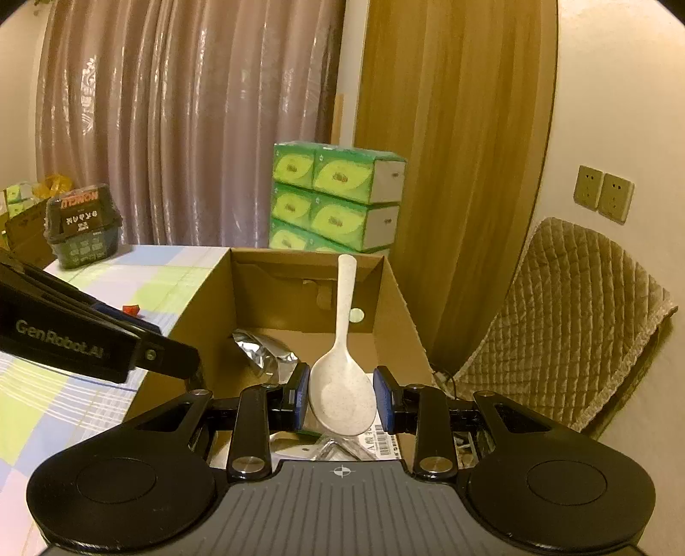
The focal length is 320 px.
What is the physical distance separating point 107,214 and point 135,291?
0.797 ft

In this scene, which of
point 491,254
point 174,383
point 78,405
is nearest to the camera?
point 174,383

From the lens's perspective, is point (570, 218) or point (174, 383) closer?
point (174, 383)

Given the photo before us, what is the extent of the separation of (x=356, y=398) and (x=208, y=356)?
248 millimetres

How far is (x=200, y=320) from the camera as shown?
31.1cm

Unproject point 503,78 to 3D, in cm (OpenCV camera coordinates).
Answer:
(38.5, -51.7, 55.8)

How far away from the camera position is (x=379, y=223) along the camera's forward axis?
537 mm

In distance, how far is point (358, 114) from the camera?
0.603 metres

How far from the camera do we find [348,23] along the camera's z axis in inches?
35.64

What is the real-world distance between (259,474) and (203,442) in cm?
2.5

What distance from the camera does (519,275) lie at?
70.1cm

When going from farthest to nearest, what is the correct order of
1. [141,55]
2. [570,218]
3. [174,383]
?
[141,55] > [570,218] > [174,383]

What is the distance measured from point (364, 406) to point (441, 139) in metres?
0.677

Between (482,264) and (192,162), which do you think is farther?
(192,162)

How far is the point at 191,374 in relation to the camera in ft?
0.449

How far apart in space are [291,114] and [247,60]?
364 mm

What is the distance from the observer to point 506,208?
0.732 meters

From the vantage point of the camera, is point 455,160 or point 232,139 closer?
point 455,160

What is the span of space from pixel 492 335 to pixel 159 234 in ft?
5.197

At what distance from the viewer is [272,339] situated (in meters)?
0.381

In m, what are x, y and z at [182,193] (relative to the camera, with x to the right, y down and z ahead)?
(-0.804, -0.522, 1.431)

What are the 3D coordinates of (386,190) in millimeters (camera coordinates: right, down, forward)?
(77, -176, 515)

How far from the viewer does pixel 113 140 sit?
1.201 metres
